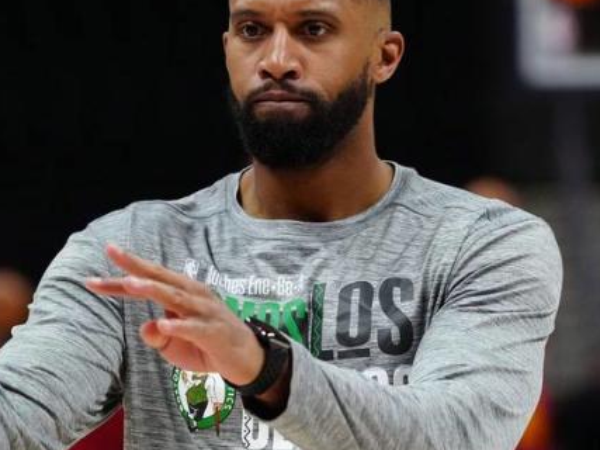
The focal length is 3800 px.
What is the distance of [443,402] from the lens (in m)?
4.94

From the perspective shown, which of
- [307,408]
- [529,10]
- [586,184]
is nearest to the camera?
[307,408]

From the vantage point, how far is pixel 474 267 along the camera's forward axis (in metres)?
5.59

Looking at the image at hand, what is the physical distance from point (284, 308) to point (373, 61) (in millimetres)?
449

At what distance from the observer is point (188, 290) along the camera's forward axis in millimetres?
4624

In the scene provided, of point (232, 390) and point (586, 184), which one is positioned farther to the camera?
point (586, 184)

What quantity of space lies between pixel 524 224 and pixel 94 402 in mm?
709

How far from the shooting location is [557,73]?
21.3 metres

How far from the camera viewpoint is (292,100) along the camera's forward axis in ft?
18.7

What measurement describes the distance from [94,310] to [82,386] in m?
0.22

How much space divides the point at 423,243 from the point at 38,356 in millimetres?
652

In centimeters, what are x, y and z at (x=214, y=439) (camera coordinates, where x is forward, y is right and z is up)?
(559, -13, -32)

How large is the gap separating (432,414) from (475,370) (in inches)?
12.5

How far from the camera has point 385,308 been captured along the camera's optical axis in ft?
18.5

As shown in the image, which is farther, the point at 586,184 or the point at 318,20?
the point at 586,184

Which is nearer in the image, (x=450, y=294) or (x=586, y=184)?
(x=450, y=294)

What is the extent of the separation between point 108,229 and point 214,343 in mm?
1510

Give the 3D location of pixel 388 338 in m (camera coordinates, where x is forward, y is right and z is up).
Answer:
(5.61, 0.13, -0.17)

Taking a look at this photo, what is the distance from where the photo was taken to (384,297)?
18.6ft

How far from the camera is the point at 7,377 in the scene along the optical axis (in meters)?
5.36

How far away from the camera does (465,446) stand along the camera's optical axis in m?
4.94

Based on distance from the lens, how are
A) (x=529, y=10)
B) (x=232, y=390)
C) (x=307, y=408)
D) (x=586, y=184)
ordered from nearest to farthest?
(x=307, y=408) → (x=232, y=390) → (x=529, y=10) → (x=586, y=184)

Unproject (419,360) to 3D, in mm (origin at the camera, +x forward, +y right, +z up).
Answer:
(5298, 166, -189)
